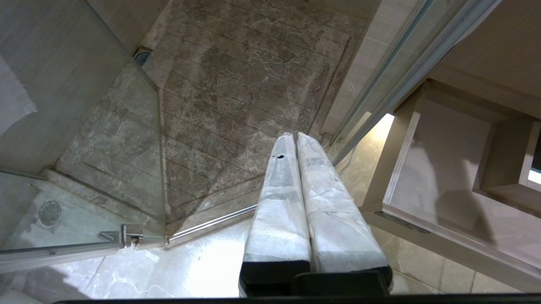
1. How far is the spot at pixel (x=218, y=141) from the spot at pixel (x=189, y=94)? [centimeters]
20 centimeters
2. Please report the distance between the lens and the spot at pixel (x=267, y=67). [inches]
39 inches
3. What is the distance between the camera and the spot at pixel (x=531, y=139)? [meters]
0.58 meters
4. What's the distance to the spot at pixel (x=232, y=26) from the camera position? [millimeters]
1046 millimeters
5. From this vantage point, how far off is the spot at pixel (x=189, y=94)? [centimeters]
95 centimeters
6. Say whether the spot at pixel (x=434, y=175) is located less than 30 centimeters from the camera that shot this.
No
